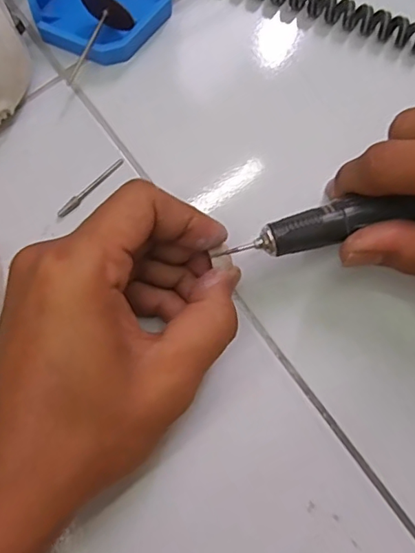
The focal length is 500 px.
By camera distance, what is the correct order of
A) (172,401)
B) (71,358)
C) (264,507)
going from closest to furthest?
(71,358) → (172,401) → (264,507)

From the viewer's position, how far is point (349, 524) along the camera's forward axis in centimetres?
25.7

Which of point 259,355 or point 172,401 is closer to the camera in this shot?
point 172,401

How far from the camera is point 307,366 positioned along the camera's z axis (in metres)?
0.261

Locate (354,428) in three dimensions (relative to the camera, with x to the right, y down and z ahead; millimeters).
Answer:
(68, 71, 261)

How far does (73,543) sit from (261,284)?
0.478ft

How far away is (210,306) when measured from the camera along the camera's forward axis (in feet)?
0.699

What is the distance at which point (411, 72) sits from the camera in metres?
0.277

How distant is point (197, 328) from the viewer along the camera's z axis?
20.8cm

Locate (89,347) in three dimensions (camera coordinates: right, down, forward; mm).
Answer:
(-42, 24, 178)

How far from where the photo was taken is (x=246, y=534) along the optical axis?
9.78 inches

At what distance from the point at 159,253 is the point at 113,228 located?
1.88 inches

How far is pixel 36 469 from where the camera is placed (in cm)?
18.1

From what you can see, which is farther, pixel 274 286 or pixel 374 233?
pixel 274 286

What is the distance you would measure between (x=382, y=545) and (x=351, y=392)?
67 millimetres

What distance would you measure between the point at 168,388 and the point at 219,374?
6.0 centimetres

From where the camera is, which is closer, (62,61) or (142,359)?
(142,359)

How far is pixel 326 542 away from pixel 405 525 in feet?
0.122

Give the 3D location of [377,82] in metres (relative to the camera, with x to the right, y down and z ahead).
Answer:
(0.092, -0.106, 0.274)

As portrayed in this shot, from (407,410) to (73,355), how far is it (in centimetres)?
16.9

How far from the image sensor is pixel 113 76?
265 millimetres

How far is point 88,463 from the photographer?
0.600 feet

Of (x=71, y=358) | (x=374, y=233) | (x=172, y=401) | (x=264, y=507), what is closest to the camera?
(x=71, y=358)
